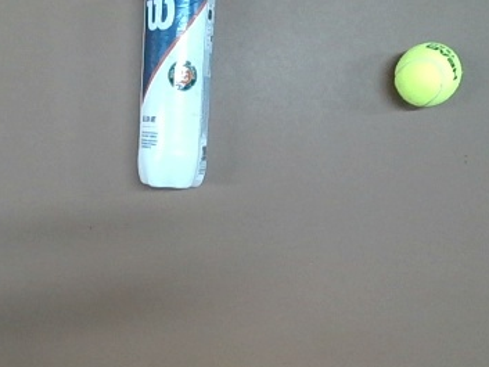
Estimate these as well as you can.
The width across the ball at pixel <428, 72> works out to 6.7 cm.
